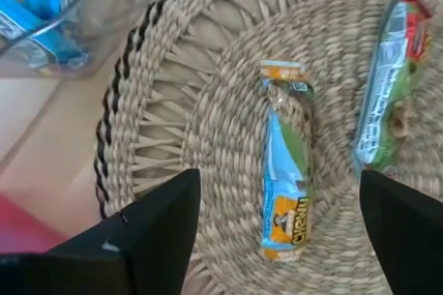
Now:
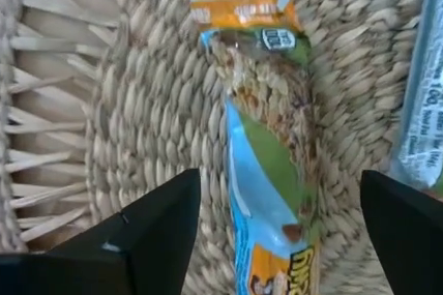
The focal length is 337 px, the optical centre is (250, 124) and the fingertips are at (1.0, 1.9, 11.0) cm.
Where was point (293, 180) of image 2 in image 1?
[303, 157]
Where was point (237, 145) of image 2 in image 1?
[275, 136]
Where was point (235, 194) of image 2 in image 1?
[269, 167]
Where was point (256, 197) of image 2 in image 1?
[281, 167]
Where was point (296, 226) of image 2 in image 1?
[302, 182]
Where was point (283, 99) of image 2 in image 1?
[300, 115]
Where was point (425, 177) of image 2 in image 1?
[367, 159]
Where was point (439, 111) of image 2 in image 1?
[374, 126]
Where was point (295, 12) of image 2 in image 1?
[306, 75]
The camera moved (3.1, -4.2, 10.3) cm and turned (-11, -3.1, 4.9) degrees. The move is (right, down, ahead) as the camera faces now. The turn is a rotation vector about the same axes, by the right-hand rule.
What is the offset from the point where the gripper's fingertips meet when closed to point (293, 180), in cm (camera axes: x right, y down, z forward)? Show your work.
Match in image 1: (303, 157)
Lens distortion: small
With the camera's turn undone = (303, 157) rotated by (11, 3.1, -4.9) degrees = (322, 87)
Shift in y = 87 − 180 = -93 px
Pixels from centre = 87 − 124 = -37 px
Depth = (focal length × move down − pixels from centre × move ahead) ÷ shift = (337 × (-4.2) − (-37) × 10.3) ÷ (-93) = (-1415.4 − (-381.1)) ÷ (-93) = -1034.3 ÷ (-93) = 11.1 cm
Right of the camera = (x − centre x) × depth ÷ focal length = (293 − 250) × 11.1 ÷ 337 = 1.4 cm
Down from the camera = (y − centre y) × depth ÷ focal length = (180 − 124) × 11.1 ÷ 337 = 1.8 cm
From the fingertips = (right, down, depth) − fingertips = (1.4, 1.8, 11.1) − (1.0, 1.9, 11.0) = (0.4, -0.1, 0.1) cm
If I closed now, would that point be between the fingertips? yes
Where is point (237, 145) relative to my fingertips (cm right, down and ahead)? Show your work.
Match in image 1: (275, 136)
Lens distortion: small
With the camera's turn undone = (275, 136) rotated by (11, 3.1, -4.9) degrees = (292, 68)
Shift in y = 68 − 145 = -77 px
Pixels from centre = 68 − 124 = -56 px
Depth = (focal length × move down − pixels from centre × move ahead) ÷ shift = (337 × (-4.2) − (-56) × 10.3) ÷ (-77) = (-1415.4 − (-576.8)) ÷ (-77) = -838.6 ÷ (-77) = 10.9 cm
Right of the camera = (x − centre x) × depth ÷ focal length = (237 − 250) × 10.9 ÷ 337 = -0.4 cm
Down from the camera = (y − centre y) × depth ÷ focal length = (145 − 124) × 10.9 ÷ 337 = 0.7 cm
From the fingertips = (right, down, depth) − fingertips = (-0.4, 0.7, 10.9) − (1.0, 1.9, 11.0) = (-1.4, -1.2, -0.1) cm
If I closed now, would that point be between the fingertips? maybe
